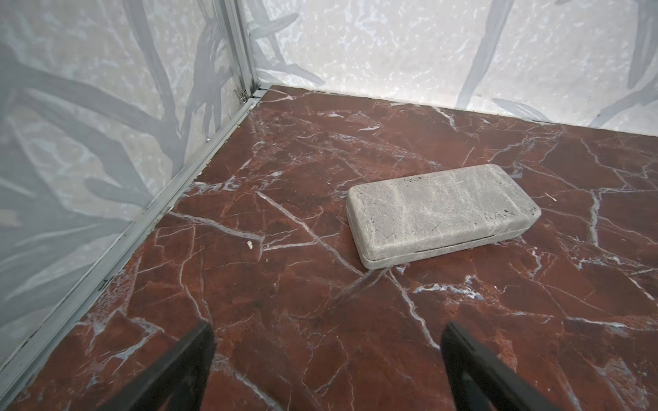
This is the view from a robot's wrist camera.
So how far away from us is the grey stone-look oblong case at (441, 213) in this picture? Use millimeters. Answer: 196
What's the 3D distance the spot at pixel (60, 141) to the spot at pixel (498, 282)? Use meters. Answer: 0.408
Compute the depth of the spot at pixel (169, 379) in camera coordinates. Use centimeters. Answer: 7.0
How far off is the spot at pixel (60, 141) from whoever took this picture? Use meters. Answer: 0.211
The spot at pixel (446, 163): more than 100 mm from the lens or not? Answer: Yes.
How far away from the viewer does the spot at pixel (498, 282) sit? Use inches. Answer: 7.7
